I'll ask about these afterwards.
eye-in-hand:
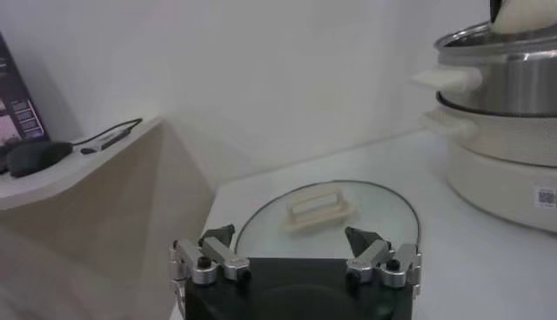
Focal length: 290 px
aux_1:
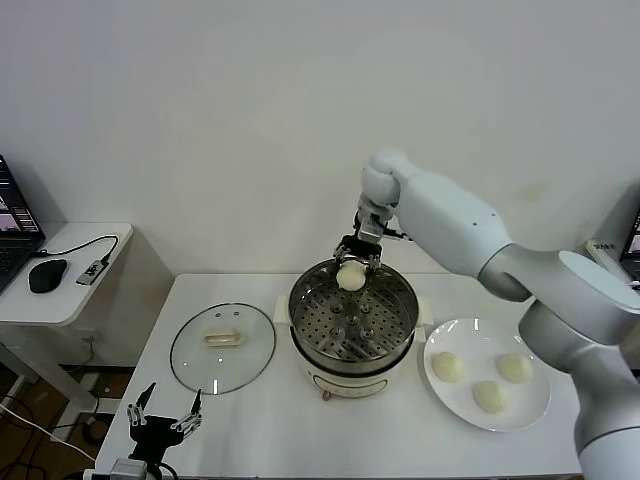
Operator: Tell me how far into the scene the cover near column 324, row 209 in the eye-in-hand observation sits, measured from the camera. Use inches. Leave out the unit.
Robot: 17.0
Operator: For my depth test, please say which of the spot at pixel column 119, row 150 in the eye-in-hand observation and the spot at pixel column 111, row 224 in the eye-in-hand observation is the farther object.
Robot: spot at pixel column 111, row 224 in the eye-in-hand observation
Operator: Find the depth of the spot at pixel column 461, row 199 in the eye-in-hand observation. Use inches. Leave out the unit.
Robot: 16.5
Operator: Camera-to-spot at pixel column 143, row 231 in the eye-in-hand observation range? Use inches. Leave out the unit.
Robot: 30.4
